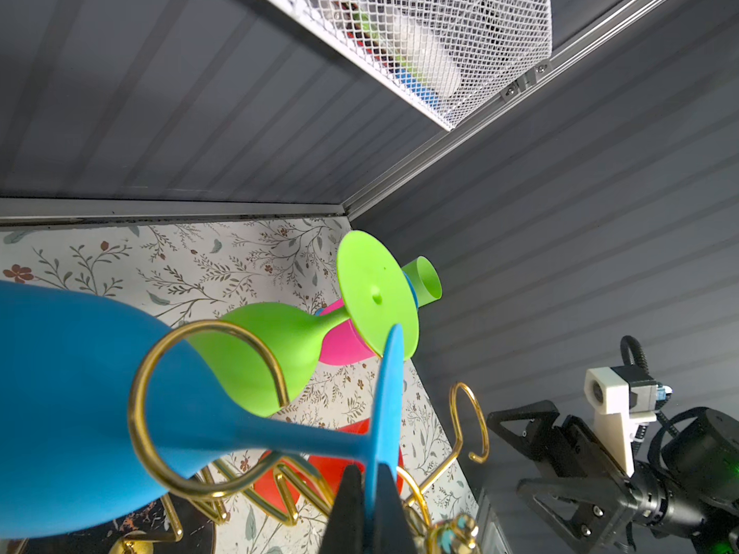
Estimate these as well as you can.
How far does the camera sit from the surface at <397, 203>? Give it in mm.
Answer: 859 mm
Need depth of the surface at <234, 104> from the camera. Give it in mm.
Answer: 390 mm
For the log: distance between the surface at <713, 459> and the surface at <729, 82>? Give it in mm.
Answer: 567 mm
